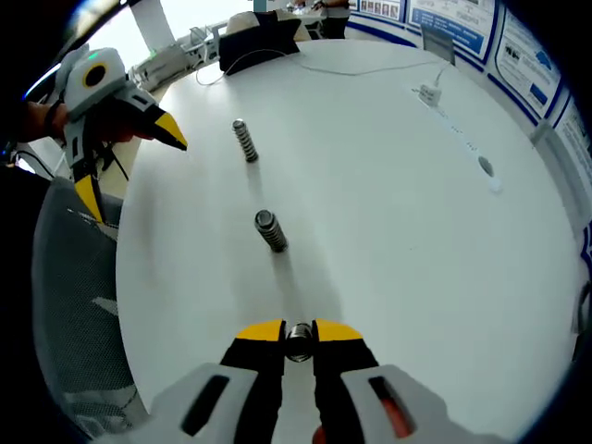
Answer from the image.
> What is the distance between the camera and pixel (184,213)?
Approximately 199 millimetres
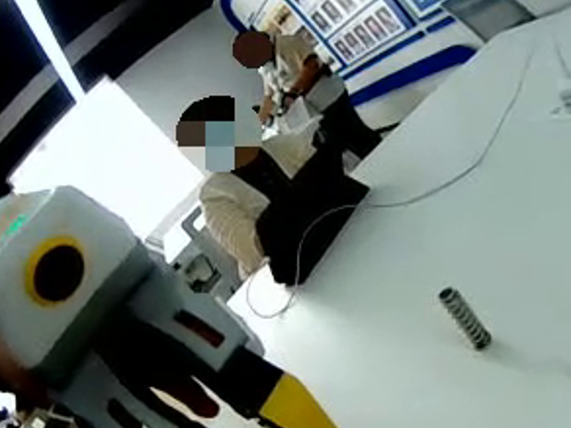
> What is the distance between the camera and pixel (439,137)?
Approximately 668 millimetres
